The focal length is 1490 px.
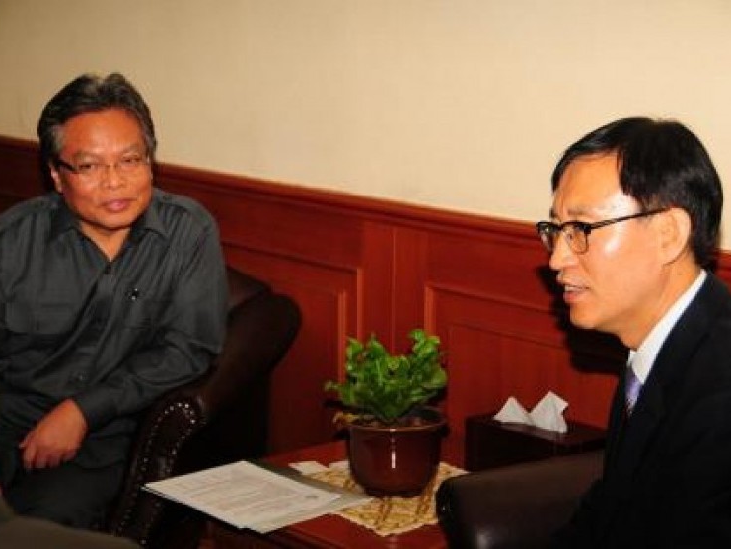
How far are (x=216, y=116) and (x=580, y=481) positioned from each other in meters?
2.17

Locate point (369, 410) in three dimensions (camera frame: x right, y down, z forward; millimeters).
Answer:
(10, 337, 3703)

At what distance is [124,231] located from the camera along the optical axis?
431cm

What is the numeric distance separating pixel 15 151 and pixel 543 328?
2.77 meters

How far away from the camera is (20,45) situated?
19.7ft

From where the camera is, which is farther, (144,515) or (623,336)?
(144,515)

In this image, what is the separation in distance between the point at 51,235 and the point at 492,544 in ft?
5.75

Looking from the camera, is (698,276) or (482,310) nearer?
(698,276)

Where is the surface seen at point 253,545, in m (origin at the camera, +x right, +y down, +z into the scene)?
(-0.27, 0.66, 3.63)

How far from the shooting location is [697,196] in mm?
2853

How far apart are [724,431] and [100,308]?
7.15ft

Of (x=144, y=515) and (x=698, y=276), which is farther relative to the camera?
(x=144, y=515)

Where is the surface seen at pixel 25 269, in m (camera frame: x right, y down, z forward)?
(-0.98, -0.02, 4.26)

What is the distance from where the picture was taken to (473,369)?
13.9ft

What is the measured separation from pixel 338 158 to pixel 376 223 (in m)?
0.25

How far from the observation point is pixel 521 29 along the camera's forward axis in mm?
3934

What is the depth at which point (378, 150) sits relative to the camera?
14.4ft

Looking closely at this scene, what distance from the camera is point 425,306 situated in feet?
14.2

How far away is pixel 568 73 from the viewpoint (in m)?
3.83

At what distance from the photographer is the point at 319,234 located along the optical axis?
466cm

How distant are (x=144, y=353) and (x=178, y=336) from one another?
110mm
